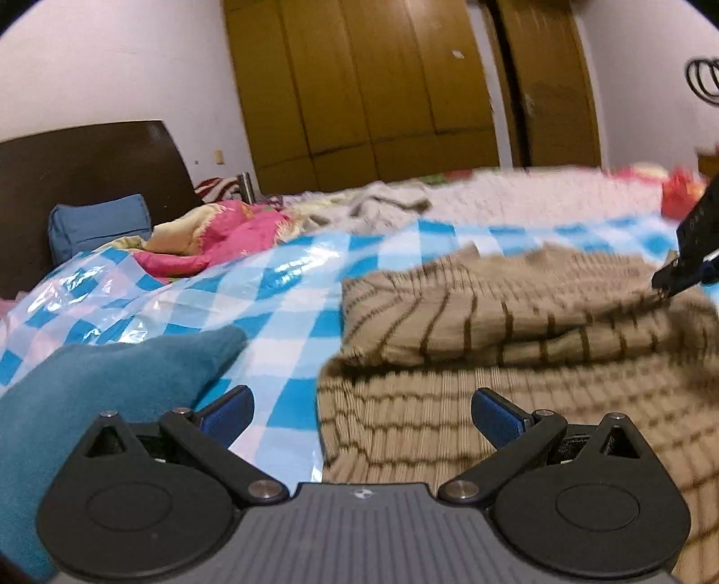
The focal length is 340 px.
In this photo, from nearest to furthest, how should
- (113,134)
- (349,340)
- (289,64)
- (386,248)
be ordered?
(349,340) < (386,248) < (113,134) < (289,64)

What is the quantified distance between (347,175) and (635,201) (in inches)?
72.94

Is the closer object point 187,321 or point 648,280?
point 648,280

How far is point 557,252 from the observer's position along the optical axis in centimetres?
35.9

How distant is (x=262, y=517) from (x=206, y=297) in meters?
0.43

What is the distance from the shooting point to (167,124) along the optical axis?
1.25 m

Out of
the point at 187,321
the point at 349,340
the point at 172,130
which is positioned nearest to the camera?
the point at 349,340

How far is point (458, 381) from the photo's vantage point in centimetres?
21.6

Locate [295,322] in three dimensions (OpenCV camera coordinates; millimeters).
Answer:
(-72, 11, 347)

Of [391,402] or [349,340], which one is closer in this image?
[391,402]

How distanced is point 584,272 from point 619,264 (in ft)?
0.19

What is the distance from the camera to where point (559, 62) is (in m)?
1.83

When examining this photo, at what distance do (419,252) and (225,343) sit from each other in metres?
0.28

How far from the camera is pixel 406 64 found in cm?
173.4

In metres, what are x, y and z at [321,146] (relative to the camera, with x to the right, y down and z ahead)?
(-0.280, -1.113, 2.051)

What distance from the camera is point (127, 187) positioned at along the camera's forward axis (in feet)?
2.91

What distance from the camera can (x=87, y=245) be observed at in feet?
2.07

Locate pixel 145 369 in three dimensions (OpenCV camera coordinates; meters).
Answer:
(-0.171, 0.045, 0.222)

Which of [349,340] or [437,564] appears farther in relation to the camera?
[349,340]

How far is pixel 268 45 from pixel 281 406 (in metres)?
2.49

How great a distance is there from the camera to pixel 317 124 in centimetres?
197.8

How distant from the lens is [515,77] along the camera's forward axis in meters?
2.05
